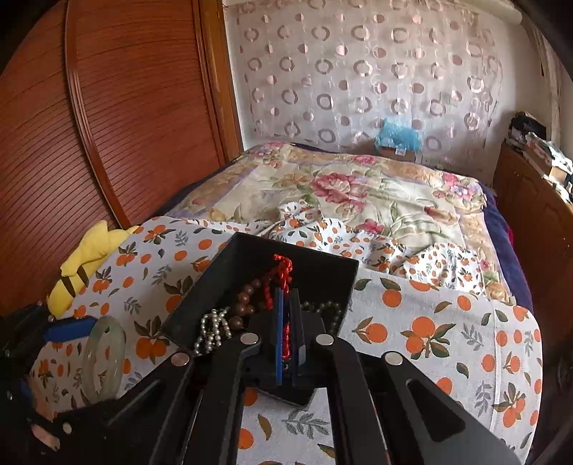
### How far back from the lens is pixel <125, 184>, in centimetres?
approx. 70.1 centimetres

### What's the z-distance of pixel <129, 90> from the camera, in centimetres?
approx. 55.5 centimetres

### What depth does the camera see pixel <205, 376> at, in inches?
approx. 2.5 inches

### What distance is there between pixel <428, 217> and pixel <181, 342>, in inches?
approx. 35.0 inches

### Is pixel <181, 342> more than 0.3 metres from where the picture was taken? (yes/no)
no

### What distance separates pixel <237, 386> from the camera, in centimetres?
approx. 5.6 centimetres

